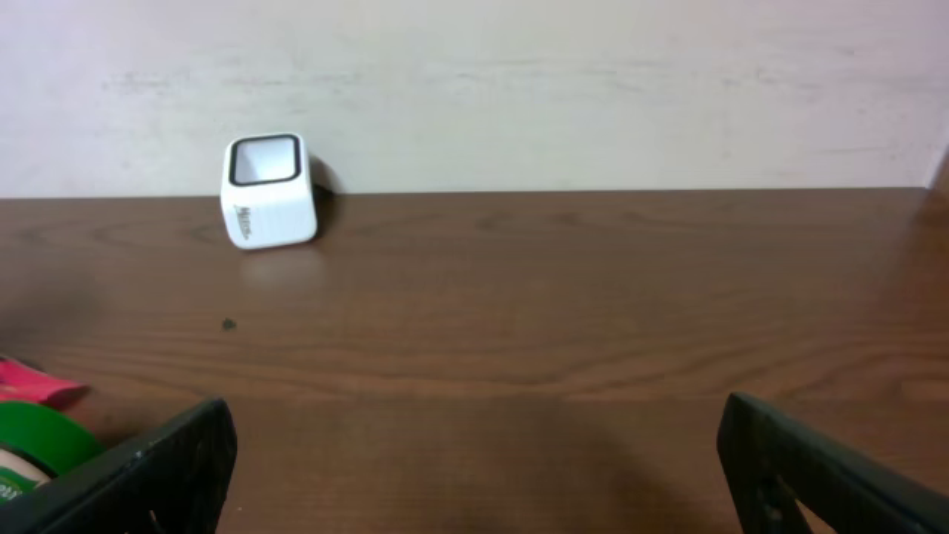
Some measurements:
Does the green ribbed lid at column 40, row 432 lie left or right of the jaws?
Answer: left
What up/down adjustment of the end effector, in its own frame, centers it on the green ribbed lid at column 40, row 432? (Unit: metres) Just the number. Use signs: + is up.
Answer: -0.098
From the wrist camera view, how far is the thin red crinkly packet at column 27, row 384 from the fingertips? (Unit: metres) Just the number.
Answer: 0.369
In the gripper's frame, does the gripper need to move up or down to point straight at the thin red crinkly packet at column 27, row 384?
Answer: down
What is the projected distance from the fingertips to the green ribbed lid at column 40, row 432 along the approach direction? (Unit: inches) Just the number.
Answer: 4.0
